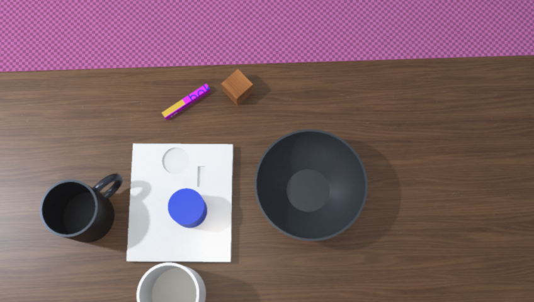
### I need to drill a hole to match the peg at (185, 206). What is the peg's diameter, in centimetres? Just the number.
4.8

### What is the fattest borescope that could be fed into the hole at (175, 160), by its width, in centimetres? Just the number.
3.8

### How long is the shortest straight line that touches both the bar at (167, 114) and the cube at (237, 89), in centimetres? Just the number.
1.8

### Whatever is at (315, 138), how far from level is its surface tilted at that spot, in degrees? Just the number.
62

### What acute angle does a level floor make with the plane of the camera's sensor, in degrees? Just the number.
13

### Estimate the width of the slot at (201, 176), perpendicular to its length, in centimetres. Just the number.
1.0

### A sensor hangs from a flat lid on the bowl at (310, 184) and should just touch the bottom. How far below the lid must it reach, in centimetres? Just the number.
5.2

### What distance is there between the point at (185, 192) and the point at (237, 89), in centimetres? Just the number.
16.7

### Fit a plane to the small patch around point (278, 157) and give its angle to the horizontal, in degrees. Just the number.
50

